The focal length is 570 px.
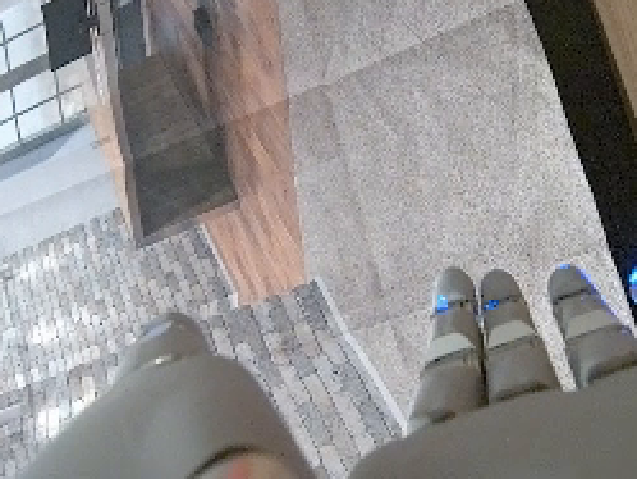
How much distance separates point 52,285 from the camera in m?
0.632

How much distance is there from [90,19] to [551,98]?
48.9 centimetres

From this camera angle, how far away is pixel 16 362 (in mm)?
638

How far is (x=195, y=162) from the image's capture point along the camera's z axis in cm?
58.7

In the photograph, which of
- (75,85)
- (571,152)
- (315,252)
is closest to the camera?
(571,152)

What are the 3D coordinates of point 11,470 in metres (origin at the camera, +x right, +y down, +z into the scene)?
(-0.320, 0.225, 0.628)

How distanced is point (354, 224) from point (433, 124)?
0.363 ft

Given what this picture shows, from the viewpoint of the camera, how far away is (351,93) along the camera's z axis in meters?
0.538

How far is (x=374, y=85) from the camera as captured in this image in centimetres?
53.2

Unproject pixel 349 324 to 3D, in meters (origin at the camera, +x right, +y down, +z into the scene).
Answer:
(0.031, 0.072, 0.519)

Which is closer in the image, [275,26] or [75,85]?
[275,26]

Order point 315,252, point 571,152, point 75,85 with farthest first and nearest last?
point 75,85
point 315,252
point 571,152

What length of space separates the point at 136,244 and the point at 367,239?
0.800 feet

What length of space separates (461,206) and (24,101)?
0.496 meters

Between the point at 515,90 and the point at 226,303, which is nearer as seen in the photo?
the point at 515,90

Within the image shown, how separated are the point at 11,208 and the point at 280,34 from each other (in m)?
0.347

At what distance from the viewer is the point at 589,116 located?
1.597ft

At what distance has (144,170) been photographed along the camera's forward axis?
0.606 m

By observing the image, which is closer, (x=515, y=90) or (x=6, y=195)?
(x=515, y=90)

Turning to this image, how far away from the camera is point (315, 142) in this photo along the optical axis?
21.49 inches

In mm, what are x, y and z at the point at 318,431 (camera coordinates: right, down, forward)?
(3, 162, 519)

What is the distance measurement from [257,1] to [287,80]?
0.279 feet

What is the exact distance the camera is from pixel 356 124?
53.4 cm
